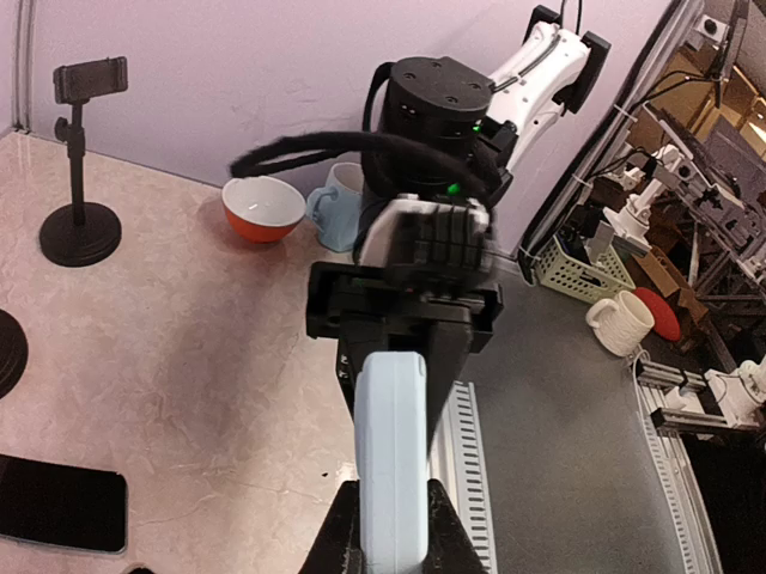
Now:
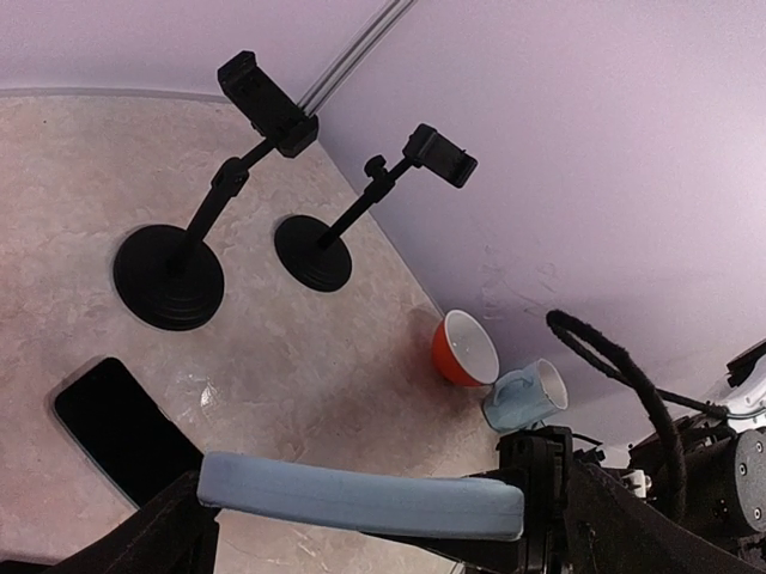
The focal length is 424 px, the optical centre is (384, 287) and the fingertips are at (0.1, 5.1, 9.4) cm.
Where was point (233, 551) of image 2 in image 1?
[164, 525]
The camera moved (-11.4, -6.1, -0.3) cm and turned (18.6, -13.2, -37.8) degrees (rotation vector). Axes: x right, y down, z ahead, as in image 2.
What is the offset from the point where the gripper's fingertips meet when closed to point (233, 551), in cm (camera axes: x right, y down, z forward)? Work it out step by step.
Match in image 1: (164, 525)
Lens distortion: too large to triangulate
Depth by eye ≈ 26.8 cm
Right of the camera ≈ -11.6 cm
Down from the camera ≈ 20.4 cm
Offset = (right, down, depth) − fingertips = (-11.6, 20.4, 26.8) − (0.1, 5.1, 9.4) = (-11.7, 15.3, 17.4) cm
Would the fingertips close on that exact spot? no
